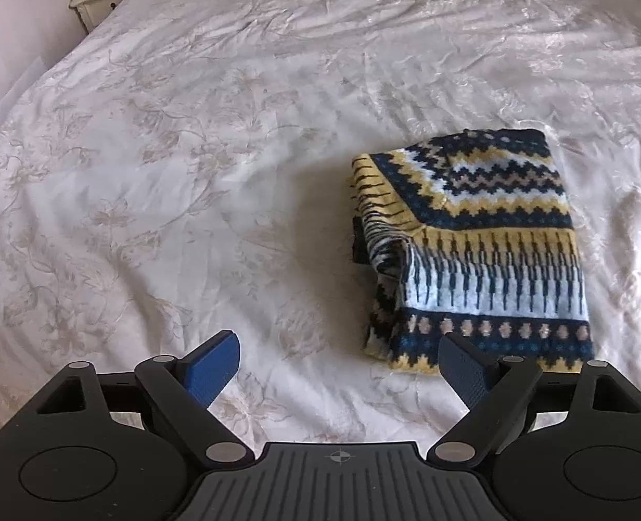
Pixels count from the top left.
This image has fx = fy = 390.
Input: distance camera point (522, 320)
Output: 26.8cm
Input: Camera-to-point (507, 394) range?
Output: 7.6cm
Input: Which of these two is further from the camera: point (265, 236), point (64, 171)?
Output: point (64, 171)
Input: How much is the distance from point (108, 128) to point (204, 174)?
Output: 19.0cm
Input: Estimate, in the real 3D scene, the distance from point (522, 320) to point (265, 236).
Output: 22.8cm
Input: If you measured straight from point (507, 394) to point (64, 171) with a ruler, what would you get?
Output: 50.8cm
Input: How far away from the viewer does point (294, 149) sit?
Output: 39.4cm
